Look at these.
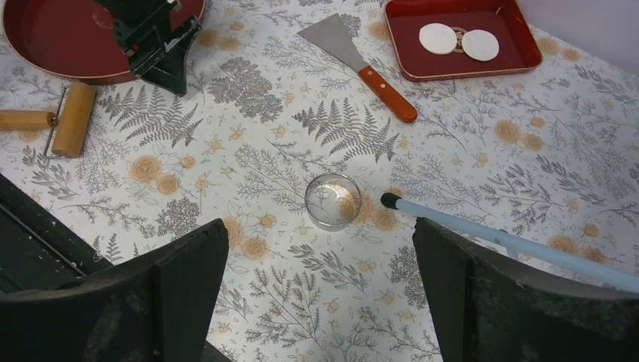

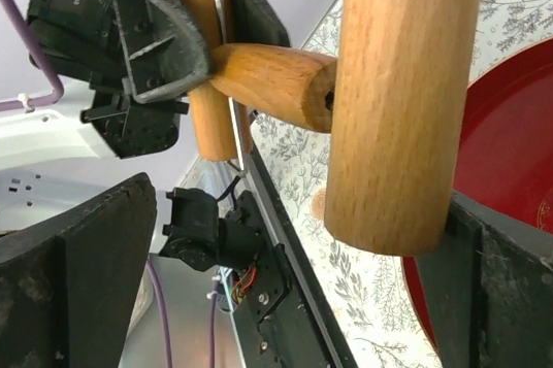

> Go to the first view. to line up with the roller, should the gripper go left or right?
Left
